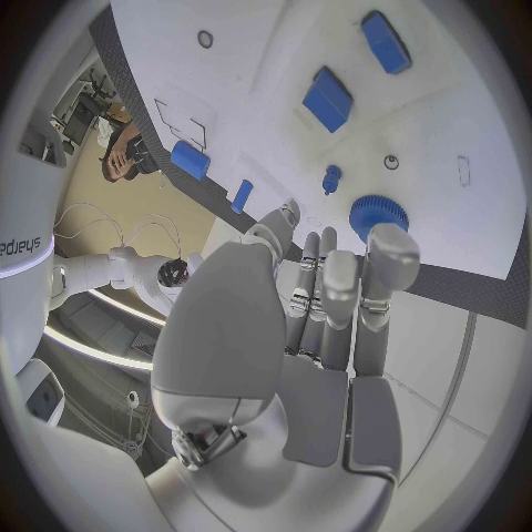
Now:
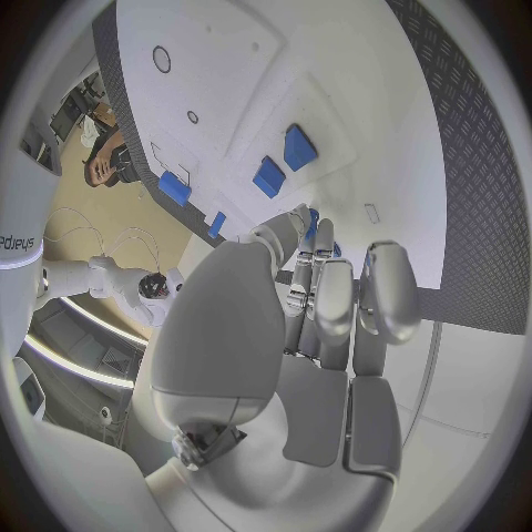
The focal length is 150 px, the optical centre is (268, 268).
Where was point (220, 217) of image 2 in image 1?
[245, 188]
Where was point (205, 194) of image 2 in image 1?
[226, 158]
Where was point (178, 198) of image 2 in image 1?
[195, 170]
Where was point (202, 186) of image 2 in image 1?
[221, 147]
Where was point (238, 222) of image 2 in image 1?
[269, 191]
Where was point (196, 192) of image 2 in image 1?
[215, 157]
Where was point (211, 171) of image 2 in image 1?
[233, 121]
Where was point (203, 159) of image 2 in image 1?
[221, 104]
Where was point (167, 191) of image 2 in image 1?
[182, 163]
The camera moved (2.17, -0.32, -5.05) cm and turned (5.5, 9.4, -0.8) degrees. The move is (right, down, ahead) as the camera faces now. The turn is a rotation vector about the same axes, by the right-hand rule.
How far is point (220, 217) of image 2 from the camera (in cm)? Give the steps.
Same point in image 1: (245, 188)
Lens distortion: too large to triangulate
Depth by eye: about 23.5 cm
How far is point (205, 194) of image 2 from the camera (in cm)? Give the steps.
Same point in image 1: (226, 158)
Lens distortion: too large to triangulate
Depth by eye: about 24.2 cm
